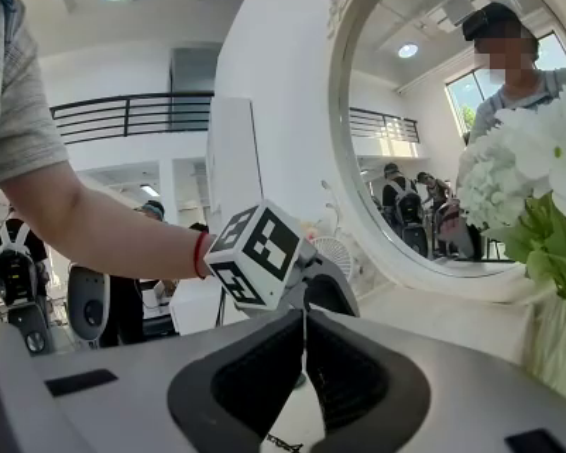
What depth would a depth sensor at the camera report for the surface at <503, 178>? In millimeters, please. Roughly is fine. Use a full sentence.
From the lens, the surface at <503, 178> is about 78 millimetres away.
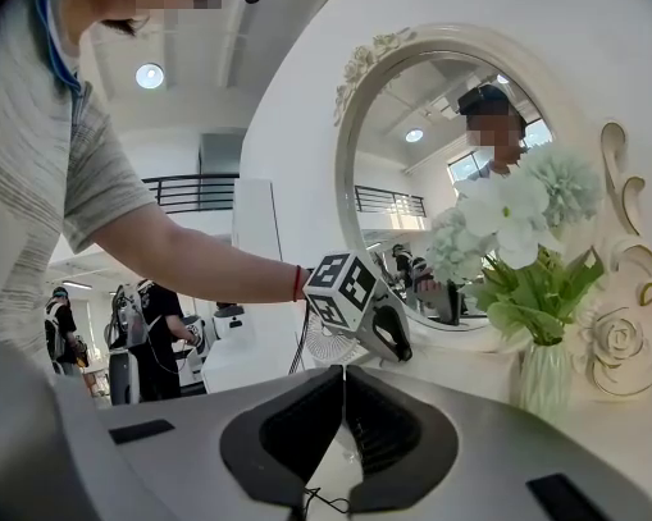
What depth would a depth sensor at the camera report for the surface at <190, 195>? In millimeters, please. Roughly is fine. Use a full sentence.
From the lens, the surface at <190, 195> is about 3391 millimetres away.
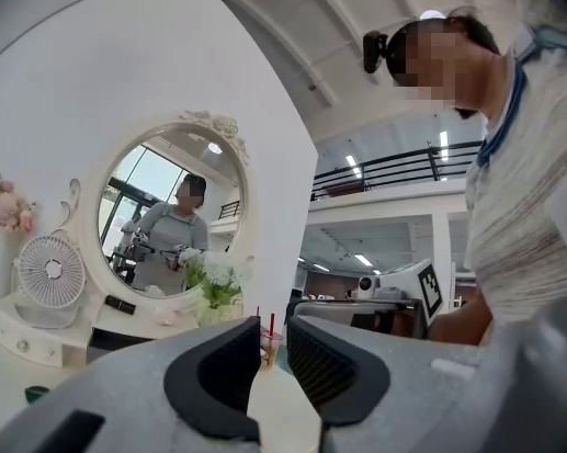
What depth would a depth sensor at the camera report for the surface at <380, 213>? In millimeters, please. Roughly is fine. Use a full sentence.
From the lens, the surface at <380, 213> is about 2519 millimetres away.
